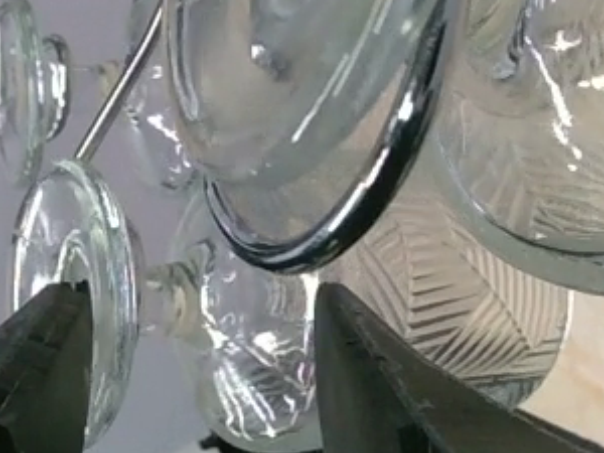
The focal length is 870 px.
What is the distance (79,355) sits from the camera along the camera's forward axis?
0.129 m

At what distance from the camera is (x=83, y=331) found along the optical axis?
13.1cm

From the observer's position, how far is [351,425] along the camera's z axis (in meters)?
0.113

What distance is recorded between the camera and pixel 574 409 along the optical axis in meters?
0.512

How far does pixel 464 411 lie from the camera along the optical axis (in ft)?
0.305

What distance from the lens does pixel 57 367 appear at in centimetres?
11.2

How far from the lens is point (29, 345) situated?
10.7cm

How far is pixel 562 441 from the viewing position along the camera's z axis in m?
0.087
